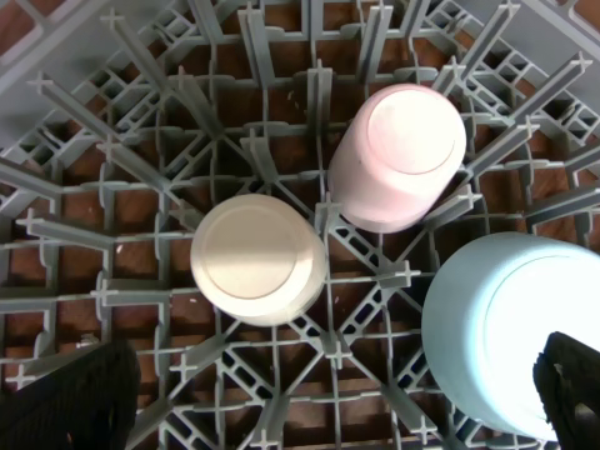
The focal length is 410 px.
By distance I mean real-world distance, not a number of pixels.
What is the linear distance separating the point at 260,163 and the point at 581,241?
0.239 metres

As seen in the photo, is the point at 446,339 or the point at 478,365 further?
the point at 446,339

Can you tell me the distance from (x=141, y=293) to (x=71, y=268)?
0.098 m

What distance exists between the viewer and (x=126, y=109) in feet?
1.028

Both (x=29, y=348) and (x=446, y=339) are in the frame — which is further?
(x=29, y=348)

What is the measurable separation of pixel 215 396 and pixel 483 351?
18.0 centimetres

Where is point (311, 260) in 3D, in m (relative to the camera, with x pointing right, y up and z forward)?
(0.006, -0.017, 0.191)

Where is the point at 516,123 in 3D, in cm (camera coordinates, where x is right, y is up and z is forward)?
(16.2, 7.6, 29.0)

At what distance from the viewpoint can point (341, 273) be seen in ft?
0.953

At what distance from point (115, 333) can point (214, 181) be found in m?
0.126

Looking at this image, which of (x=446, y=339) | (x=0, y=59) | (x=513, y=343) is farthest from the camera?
(x=0, y=59)

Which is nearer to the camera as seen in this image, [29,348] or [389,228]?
[389,228]

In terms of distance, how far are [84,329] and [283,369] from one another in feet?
0.463

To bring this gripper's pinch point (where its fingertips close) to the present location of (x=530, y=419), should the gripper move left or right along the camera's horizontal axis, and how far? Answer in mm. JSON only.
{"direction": "right", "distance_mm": 104}

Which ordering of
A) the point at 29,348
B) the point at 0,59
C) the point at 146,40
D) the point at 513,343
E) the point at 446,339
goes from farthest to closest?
the point at 146,40 > the point at 29,348 > the point at 0,59 > the point at 446,339 > the point at 513,343

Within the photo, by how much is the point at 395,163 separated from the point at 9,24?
0.801 ft

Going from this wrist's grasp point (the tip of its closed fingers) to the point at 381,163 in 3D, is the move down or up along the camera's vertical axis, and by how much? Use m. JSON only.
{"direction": "up", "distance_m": 0.065}

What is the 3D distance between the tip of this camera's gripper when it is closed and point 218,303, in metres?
0.107

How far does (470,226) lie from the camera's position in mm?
287

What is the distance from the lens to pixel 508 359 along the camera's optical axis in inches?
7.37

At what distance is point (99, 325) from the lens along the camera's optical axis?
0.960ft

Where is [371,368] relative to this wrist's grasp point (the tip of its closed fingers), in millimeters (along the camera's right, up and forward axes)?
(43, -65, 183)

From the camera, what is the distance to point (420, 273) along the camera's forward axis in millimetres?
258

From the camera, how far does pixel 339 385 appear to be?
277mm

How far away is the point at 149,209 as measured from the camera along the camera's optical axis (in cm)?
30.4

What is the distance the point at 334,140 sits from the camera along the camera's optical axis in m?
0.303

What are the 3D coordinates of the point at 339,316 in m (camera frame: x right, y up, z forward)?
(0.028, -0.065, 0.285)
